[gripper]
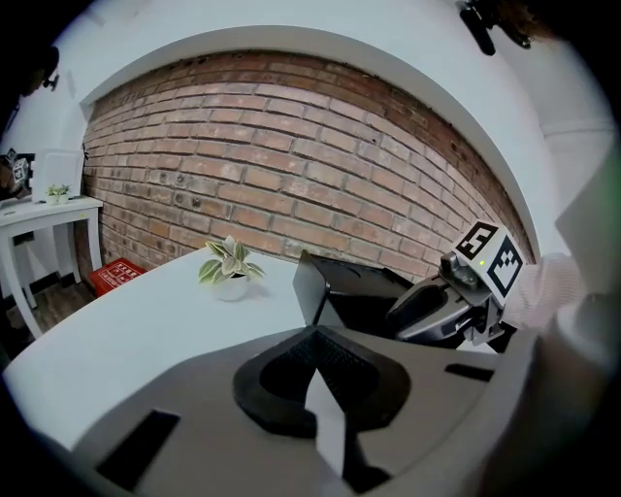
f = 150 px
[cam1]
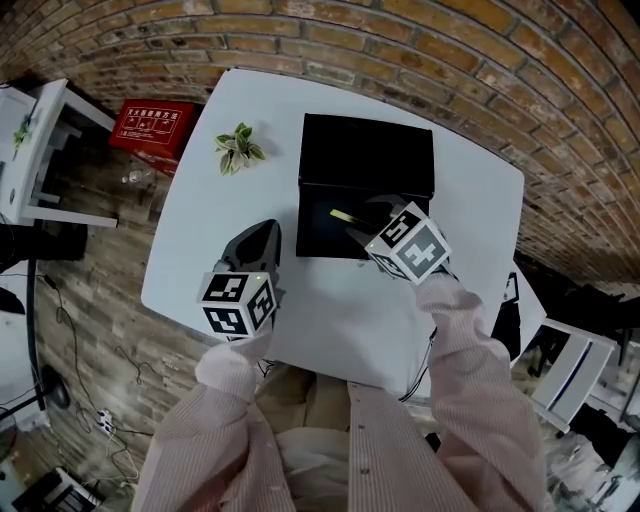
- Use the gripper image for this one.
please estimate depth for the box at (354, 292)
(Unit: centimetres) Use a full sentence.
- The estimated depth of the box at (354, 292) from the camera is 19.6 centimeters.
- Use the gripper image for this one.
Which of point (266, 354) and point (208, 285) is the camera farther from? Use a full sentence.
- Out of point (266, 354) and point (208, 285), the one further from the camera is point (208, 285).
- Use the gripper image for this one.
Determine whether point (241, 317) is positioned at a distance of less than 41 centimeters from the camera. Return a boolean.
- true
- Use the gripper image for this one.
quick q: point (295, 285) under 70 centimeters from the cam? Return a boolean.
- true
